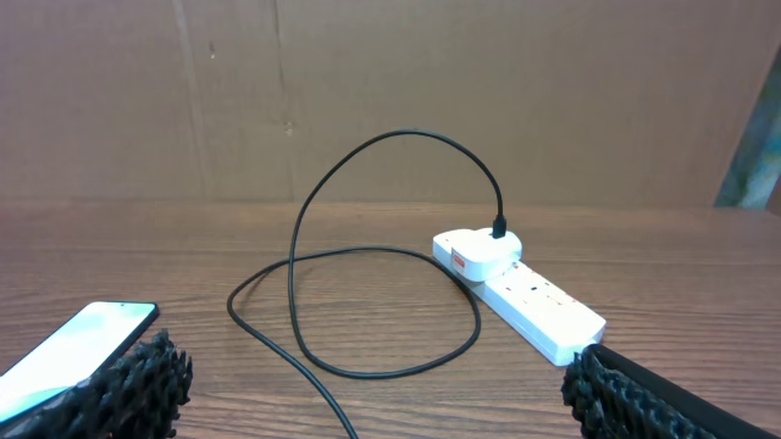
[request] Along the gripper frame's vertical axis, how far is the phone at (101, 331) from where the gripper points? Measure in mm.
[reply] Down by 172 mm
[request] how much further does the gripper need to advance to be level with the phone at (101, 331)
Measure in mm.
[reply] 209 mm
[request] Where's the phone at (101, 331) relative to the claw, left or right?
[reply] Left
